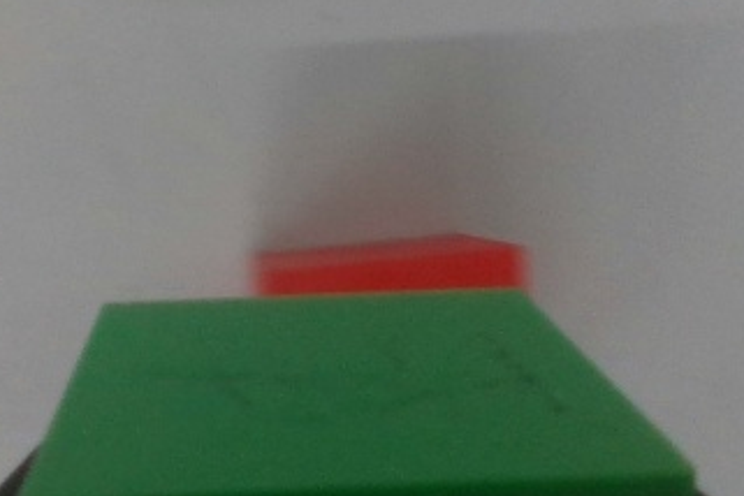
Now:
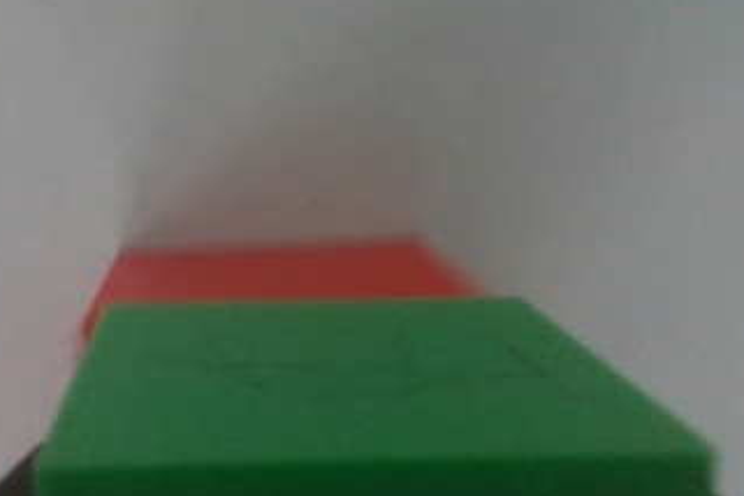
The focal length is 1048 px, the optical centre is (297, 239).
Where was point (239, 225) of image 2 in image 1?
[340, 237]
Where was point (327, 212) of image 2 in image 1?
[400, 224]
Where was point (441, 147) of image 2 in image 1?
[476, 174]
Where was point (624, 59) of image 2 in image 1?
[597, 106]
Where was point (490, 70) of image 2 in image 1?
[505, 120]
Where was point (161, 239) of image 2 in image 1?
[286, 251]
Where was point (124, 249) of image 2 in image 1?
[260, 259]
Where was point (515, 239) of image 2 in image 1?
[533, 236]
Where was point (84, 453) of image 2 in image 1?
on the gripper
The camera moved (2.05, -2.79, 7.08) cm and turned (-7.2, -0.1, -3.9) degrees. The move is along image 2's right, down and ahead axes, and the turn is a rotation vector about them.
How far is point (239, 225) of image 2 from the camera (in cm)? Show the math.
Match in image 1: (340, 237)
Lens distortion: small
Without the rotation = (340, 237) rotated by (7.2, 0.1, 3.9) degrees = (347, 108)
Parallax in y = 108 - 225 = -117 px
Pixels from centre = 108 - 239 = -131 px
Depth = (focal length * move down - pixels from centre * move ahead) / parallax = (1048 * (-2.79) - (-131) * 7.08) / (-117) = (-2923.92 - (-927.48)) / (-117) = -1996.44 / (-117) = 17.1 cm
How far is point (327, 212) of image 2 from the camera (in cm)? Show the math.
Match in image 1: (400, 224)
Lens distortion: small
Without the rotation = (400, 224) rotated by (7.2, 0.1, 3.9) degrees = (408, 99)
Parallax in y = 99 - 212 = -113 px
Pixels from centre = 99 - 239 = -140 px
Depth = (focal length * move down - pixels from centre * move ahead) / parallax = (1048 * (-2.79) - (-140) * 7.08) / (-113) = (-2923.92 - (-991.2)) / (-113) = -1932.72 / (-113) = 17.1 cm
